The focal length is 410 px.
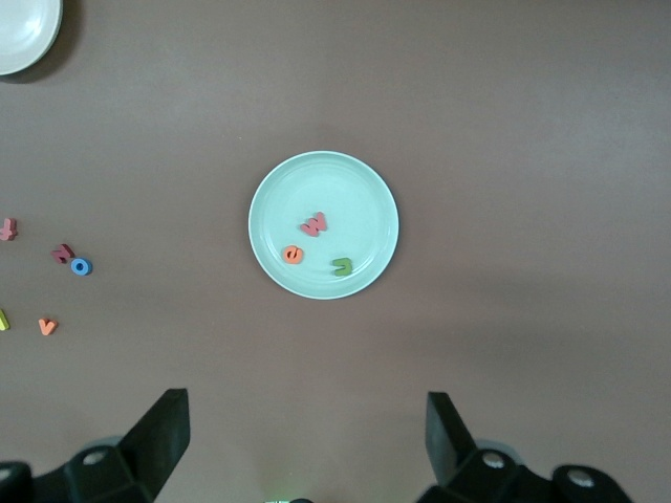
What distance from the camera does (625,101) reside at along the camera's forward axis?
51.6cm

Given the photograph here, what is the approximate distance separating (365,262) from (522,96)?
0.297 meters

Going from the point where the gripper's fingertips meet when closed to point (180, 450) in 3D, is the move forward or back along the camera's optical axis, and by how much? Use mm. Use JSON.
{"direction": "back", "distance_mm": 22}

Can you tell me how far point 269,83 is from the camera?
0.527 meters

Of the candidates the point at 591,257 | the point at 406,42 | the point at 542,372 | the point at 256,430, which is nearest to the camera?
the point at 406,42

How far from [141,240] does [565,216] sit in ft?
1.947

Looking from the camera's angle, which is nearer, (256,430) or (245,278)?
(245,278)

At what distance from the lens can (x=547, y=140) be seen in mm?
530

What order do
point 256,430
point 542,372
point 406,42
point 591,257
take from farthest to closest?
point 256,430, point 542,372, point 591,257, point 406,42

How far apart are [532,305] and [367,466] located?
0.357 meters

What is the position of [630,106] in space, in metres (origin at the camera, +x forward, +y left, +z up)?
(0.518, -0.377, 0.189)

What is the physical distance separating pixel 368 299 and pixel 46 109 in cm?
51.1

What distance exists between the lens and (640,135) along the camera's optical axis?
0.524 metres

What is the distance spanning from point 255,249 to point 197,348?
0.190 m

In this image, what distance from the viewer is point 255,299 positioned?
0.590 metres

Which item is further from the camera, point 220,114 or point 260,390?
point 260,390

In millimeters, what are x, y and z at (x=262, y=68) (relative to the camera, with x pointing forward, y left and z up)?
(523, 98, 239)

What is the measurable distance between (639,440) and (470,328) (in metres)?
0.322

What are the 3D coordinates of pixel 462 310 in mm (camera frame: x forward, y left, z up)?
(582, -179, -83)

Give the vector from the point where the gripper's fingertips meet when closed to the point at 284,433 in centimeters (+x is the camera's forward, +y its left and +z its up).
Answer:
(47.1, 7.3, -22.4)

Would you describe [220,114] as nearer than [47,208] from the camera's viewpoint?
Yes

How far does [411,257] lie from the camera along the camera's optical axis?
56.8cm

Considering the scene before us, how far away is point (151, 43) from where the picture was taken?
52.2cm

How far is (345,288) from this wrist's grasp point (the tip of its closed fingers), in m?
0.403

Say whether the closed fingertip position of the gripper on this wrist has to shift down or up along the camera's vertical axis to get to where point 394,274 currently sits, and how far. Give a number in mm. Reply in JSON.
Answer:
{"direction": "up", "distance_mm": 30}

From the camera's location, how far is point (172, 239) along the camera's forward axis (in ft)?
1.889

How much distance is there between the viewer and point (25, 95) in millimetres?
541
